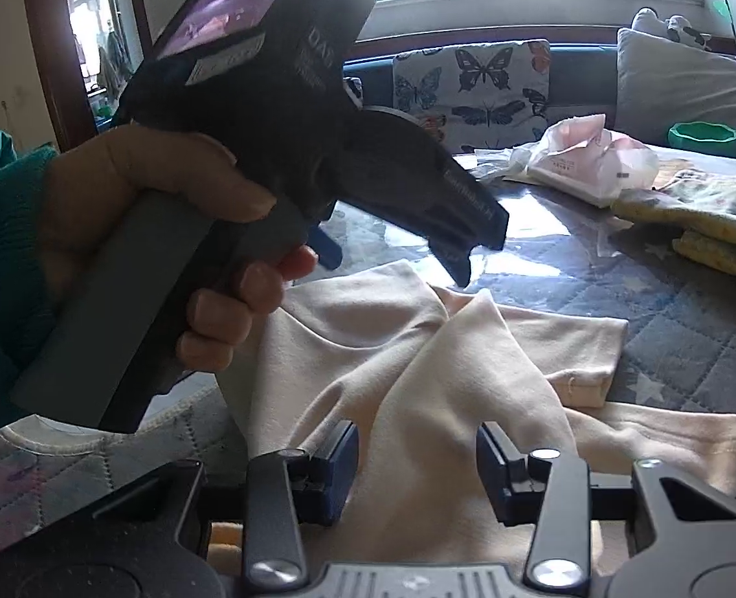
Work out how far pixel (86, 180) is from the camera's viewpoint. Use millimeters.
136 millimeters.
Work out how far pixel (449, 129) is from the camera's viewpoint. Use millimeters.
1712 millimeters.
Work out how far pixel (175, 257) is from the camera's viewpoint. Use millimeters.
141 millimeters.
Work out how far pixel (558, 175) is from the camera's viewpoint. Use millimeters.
441 millimeters.
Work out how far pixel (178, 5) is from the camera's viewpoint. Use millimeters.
1864 millimeters.
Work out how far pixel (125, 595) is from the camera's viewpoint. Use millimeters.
48 millimeters.
